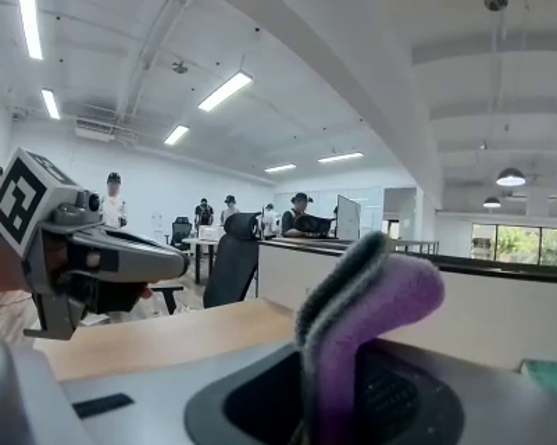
Is the surface at (436, 111) at less than 1.8 m from the camera?
Options: Yes | No
No
Tell me if the cloth at (356, 324) is nearer to the camera than 0.04 m.
Options: No | Yes
No
Between the surface at (235, 171) and the surface at (336, 56), which is nearer the lens?
Options: the surface at (336, 56) | the surface at (235, 171)
the surface at (336, 56)
Depth estimate for the surface at (393, 134), please.
Options: 0.89 m | 1.95 m
1.95 m
Based on this photo, what's the distance between the cloth at (356, 324) and the surface at (327, 95)?
Options: 2.14 m | 4.09 m
4.09 m
i need the depth for the surface at (327, 95)
Options: 2.17 m | 3.35 m
3.35 m
